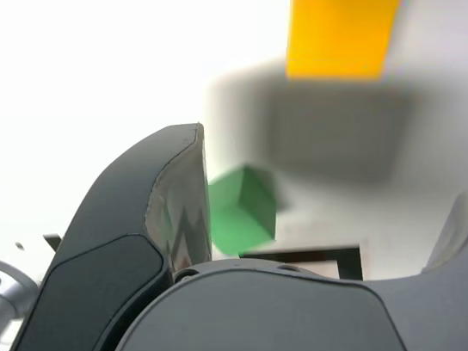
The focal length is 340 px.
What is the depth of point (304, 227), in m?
0.259
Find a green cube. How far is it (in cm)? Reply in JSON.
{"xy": [243, 206], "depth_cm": 20.7}
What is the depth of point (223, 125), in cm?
22.3
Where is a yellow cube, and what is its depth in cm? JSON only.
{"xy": [342, 19], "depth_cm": 13.8}
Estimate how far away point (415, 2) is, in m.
0.162
